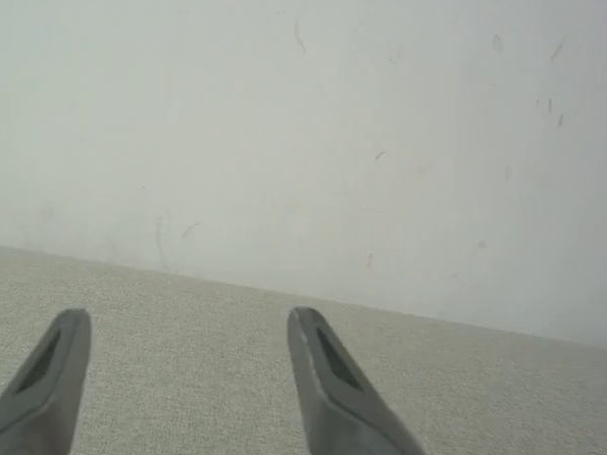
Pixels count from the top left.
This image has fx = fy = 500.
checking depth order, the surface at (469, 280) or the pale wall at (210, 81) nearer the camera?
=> pale wall at (210, 81)
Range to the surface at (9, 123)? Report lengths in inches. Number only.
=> 21.1
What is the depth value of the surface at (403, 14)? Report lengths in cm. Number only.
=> 54.5
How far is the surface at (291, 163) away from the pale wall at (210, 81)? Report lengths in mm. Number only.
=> 129
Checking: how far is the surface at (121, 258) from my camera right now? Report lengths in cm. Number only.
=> 61.5
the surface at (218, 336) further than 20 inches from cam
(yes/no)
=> No.
